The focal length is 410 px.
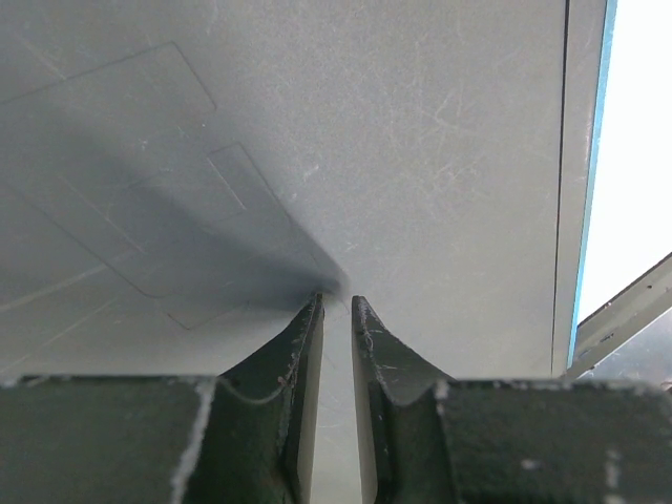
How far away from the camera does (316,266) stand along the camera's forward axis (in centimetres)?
14.5

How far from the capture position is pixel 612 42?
0.142 m

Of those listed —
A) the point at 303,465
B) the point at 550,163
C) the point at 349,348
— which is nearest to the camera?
the point at 303,465

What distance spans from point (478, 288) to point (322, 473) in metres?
0.155

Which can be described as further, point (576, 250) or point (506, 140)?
point (576, 250)

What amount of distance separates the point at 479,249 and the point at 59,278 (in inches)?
6.06

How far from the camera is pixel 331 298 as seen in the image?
0.523ft

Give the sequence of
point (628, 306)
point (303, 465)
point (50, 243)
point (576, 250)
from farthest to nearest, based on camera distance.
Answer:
point (628, 306)
point (576, 250)
point (50, 243)
point (303, 465)

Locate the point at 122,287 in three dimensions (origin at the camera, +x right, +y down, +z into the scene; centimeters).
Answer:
(-6.3, 0.9, 11.8)

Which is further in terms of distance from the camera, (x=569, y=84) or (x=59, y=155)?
(x=569, y=84)

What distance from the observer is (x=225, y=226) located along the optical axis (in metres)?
0.120

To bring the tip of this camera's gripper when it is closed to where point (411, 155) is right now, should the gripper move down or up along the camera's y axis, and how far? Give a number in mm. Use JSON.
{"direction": "up", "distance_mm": 50}

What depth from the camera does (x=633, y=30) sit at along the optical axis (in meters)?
0.146

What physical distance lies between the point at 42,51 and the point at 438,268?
146 millimetres

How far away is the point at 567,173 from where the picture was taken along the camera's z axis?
171mm

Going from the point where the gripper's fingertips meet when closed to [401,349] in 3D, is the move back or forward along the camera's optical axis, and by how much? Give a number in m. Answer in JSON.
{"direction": "back", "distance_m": 0.055}

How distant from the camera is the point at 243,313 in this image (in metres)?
0.144

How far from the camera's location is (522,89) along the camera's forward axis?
0.135 metres

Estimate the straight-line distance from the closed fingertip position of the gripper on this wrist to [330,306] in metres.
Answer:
0.013

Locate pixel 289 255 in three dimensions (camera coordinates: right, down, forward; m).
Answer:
(-0.017, 0.000, 0.137)

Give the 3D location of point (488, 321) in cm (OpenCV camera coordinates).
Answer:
(8.2, 3.6, 22.4)

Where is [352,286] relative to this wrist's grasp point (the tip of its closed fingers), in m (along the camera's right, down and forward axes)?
(0.007, -0.006, 0.011)

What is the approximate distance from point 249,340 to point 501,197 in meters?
0.113

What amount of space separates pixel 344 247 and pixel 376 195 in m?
0.022

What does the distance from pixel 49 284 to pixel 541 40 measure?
0.522ft

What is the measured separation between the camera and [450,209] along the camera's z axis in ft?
0.514

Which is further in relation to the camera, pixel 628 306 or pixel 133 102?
pixel 628 306
